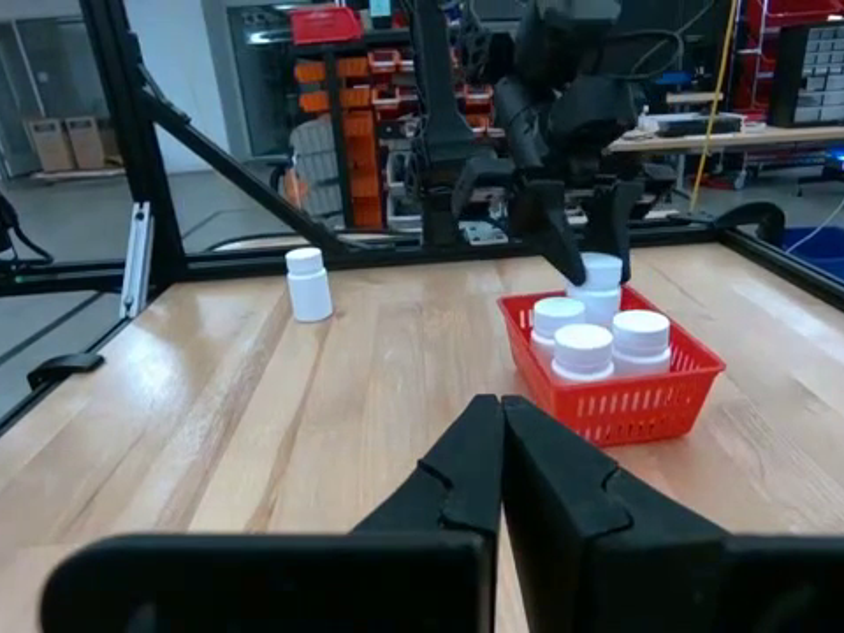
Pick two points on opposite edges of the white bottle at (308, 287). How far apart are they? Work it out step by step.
True size ≈ 7.7 cm
Edges: (302, 248), (314, 320)
Size in pixels = √((314 − 302)² + (320 − 248)²) = 73 px
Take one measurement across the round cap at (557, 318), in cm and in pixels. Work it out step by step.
True size ≈ 3.4 cm
Edges: (533, 318), (582, 318)
Size in pixels = 582 − 533 = 49 px
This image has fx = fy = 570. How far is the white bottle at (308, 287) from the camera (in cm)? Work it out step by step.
Depth = focal length × true size / size in pixels = 570 × 7.7 / 73 = 60.1 cm
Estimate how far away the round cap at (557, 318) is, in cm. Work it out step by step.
Depth = focal length × true size / size in pixels = 570 × 3.4 / 49 = 39.6 cm
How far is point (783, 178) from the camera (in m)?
3.70
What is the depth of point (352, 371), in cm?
49.1
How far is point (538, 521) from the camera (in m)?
0.08
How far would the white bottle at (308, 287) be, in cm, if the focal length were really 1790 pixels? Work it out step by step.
Depth = focal length × true size / size in pixels = 1790 × 7.7 / 73 = 188.8 cm
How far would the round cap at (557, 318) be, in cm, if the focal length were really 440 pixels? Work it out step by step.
Depth = focal length × true size / size in pixels = 440 × 3.4 / 49 = 30.5 cm
